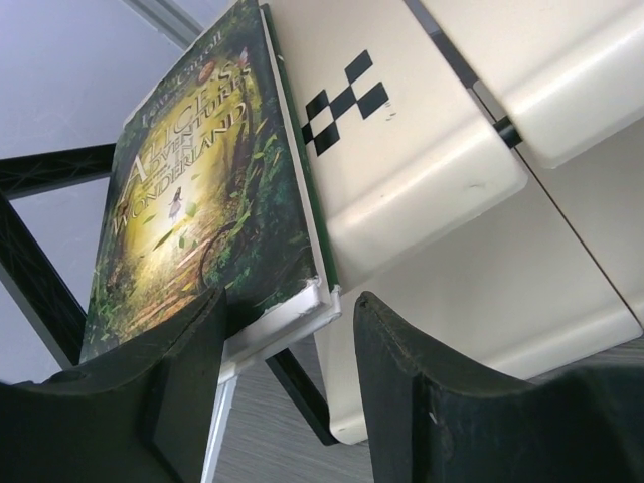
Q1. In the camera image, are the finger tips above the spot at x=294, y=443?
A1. yes

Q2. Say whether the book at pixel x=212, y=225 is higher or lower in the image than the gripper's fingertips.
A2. higher

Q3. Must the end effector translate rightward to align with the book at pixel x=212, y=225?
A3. no

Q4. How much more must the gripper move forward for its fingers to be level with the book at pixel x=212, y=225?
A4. around 0.037 m

